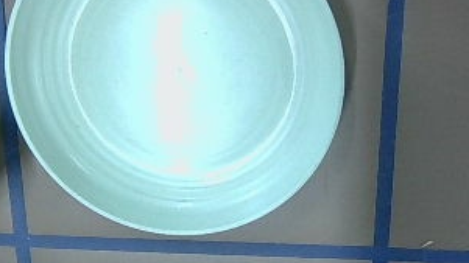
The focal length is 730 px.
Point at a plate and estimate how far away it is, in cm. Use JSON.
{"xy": [175, 56], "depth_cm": 43.6}
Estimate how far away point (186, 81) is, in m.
0.440
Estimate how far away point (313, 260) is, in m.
0.479
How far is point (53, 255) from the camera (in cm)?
49.1
